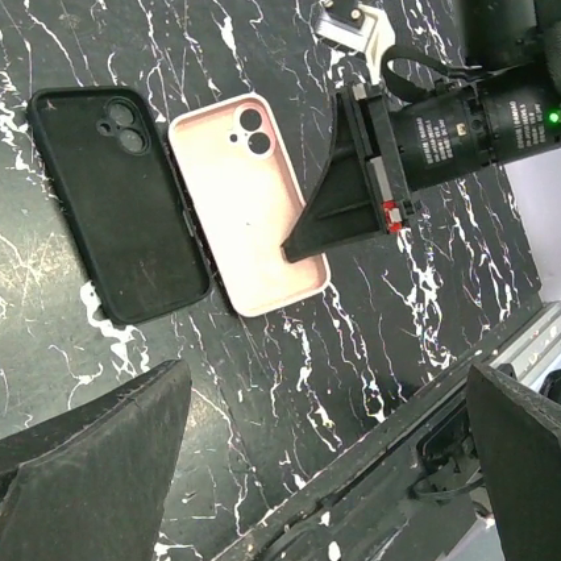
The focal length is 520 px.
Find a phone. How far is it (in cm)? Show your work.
Position in the image: (96, 136)
Edge pixels: (76, 88), (168, 313)
Size in the image = √((168 − 76)² + (313 − 88)²) = 243 px
Real size ≈ 15.3 cm
Depth = focal length × real size ÷ size in the image = 520 × 15.3 ÷ 243 = 32.7 cm
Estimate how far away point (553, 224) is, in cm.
70.7
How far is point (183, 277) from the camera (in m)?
0.357
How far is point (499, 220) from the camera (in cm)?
67.1
